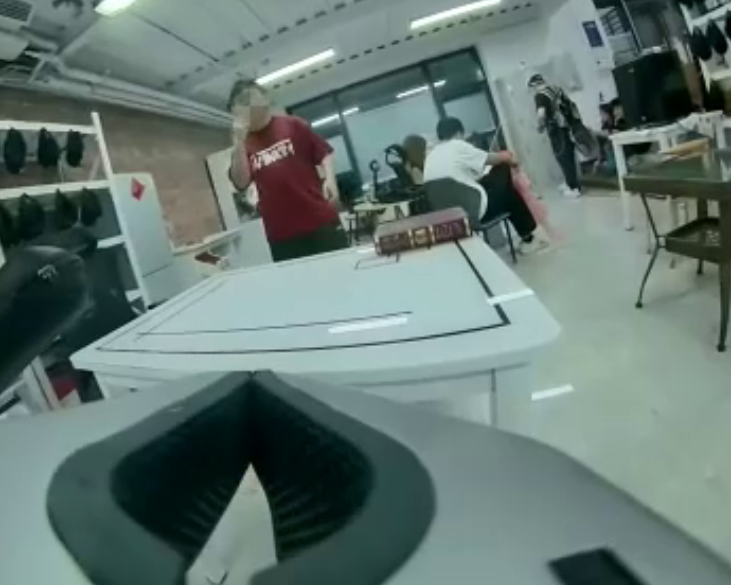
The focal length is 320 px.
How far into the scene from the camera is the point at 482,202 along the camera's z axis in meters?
2.176

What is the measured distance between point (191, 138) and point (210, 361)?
184.77 inches

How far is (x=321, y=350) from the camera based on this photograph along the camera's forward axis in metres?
0.415

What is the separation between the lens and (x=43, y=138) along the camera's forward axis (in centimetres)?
108.6

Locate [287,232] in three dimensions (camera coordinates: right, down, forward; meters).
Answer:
(-0.412, -0.318, 1.666)

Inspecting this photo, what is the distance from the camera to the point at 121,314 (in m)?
1.396

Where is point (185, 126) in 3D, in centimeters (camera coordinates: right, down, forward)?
(-253.7, -238.4, 368.6)

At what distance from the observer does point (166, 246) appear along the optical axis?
7.607 ft

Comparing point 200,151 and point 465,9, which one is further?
point 200,151

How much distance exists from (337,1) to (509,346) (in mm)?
3881

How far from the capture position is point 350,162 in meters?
4.662

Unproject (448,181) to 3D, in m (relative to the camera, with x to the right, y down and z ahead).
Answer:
(0.597, -0.737, 2.187)

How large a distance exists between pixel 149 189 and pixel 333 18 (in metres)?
2.846

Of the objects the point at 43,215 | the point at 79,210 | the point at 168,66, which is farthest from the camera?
the point at 168,66

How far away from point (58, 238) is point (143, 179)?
1.182 meters

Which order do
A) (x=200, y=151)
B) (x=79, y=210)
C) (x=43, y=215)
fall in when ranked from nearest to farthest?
(x=43, y=215) < (x=79, y=210) < (x=200, y=151)

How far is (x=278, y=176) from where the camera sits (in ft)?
5.082

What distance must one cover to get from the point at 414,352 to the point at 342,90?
16.429 ft

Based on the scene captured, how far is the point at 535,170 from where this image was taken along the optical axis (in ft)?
14.600

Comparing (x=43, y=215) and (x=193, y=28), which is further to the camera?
(x=193, y=28)

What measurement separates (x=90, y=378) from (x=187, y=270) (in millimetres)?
1996

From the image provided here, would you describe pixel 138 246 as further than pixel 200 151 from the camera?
No

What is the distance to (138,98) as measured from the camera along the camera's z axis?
240.5cm
